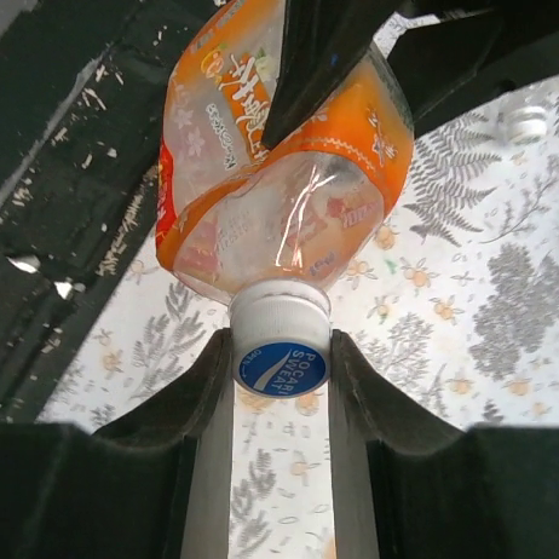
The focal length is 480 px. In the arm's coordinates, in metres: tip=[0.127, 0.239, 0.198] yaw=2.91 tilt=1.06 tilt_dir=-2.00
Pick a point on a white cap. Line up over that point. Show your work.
White cap: at (281, 317)
Spot straight below the gripper: (286, 342)
Gap right in the image ~ -0.007 m
Gap up in the image ~ 0.005 m
Image right, in the arm's axes = (cos(yaw), sin(yaw)) = (cos(2.91), sin(2.91)) = (-0.973, 0.230)
Image up, in the arm's axes = (-sin(yaw), cos(yaw)) = (-0.230, -0.973)
Move = gap right * image right + gap up * image up = -0.007 * (-0.973, 0.230) + 0.005 * (-0.230, -0.973) = (0.006, -0.006) m
New position = tip + move = (0.127, 0.239) + (0.006, -0.006) = (0.133, 0.233) m
Length of the move = sqrt(0.006**2 + (-0.006)**2) = 0.008 m
Lined up already (within 0.02 m)? 0.008 < 0.02, so yes
